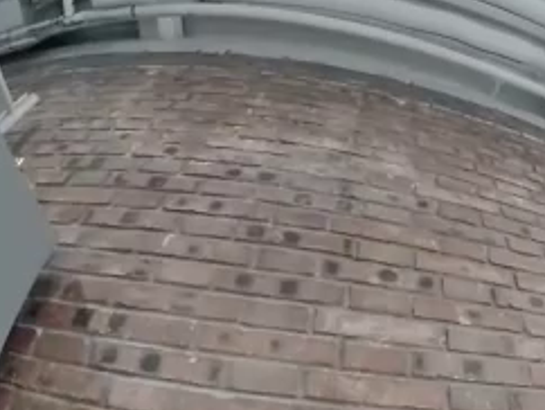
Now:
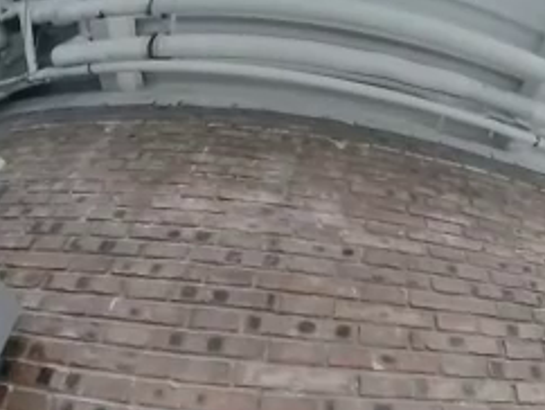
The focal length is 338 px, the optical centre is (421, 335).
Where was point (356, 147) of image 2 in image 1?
[417, 105]
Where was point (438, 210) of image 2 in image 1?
[504, 173]
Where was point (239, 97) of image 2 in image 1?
[291, 50]
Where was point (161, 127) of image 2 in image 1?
[209, 72]
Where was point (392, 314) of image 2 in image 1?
[473, 269]
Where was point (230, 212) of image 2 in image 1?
[295, 156]
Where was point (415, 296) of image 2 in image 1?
[493, 253]
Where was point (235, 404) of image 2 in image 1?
[315, 352]
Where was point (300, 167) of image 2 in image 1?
[363, 119]
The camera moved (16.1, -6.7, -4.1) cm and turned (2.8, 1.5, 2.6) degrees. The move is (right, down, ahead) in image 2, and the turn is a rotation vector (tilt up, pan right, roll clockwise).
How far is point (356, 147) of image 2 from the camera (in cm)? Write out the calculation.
Match in image 1: (417, 105)
Lens distortion: too large to triangulate
Estimated depth: about 114.9 cm
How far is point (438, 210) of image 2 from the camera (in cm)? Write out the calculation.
Match in image 1: (504, 173)
Lens distortion: too large to triangulate
Estimated depth: about 107.2 cm
